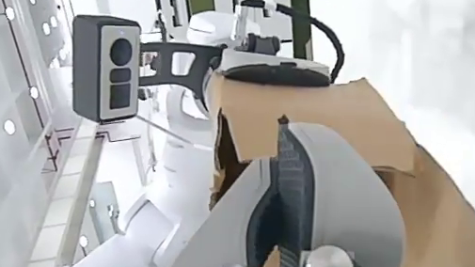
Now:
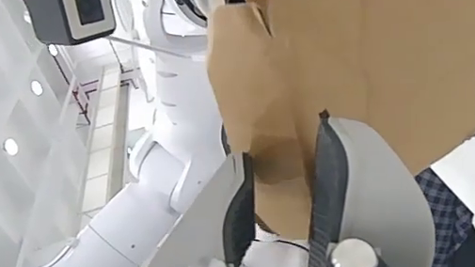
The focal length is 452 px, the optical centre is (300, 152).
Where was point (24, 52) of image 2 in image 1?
[5, 90]
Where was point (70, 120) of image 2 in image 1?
[36, 164]
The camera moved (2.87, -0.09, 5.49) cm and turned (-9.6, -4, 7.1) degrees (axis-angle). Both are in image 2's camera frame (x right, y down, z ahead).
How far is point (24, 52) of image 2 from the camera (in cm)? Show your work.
Match in image 1: (5, 90)
Lens distortion: too large to triangulate
Estimated depth ~ 612.3 cm
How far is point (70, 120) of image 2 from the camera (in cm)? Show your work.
Match in image 1: (36, 164)
Lens distortion: too large to triangulate
Estimated depth ~ 654.1 cm
